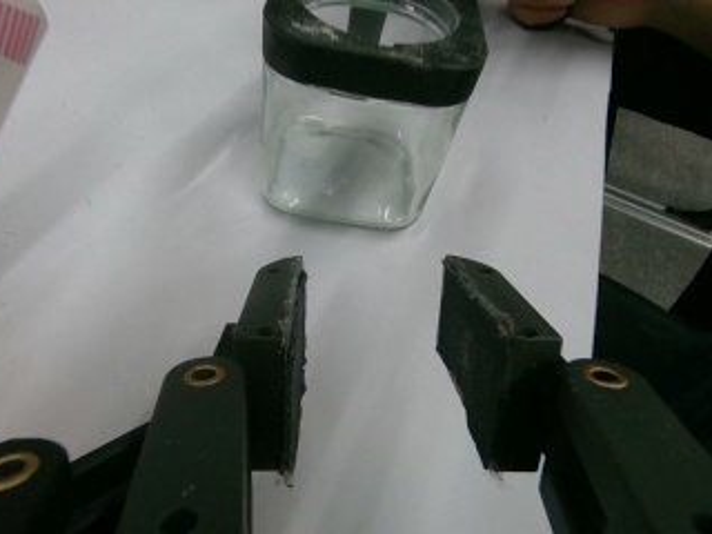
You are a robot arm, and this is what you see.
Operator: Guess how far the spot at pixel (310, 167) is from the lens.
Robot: 19.1 centimeters.
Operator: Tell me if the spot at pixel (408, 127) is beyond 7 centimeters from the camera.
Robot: Yes.
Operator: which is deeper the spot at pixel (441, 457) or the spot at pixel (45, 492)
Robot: The spot at pixel (441, 457).
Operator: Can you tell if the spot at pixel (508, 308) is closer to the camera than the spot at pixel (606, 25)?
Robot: Yes.
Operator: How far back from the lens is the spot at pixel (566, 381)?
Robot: 7.1 centimeters.
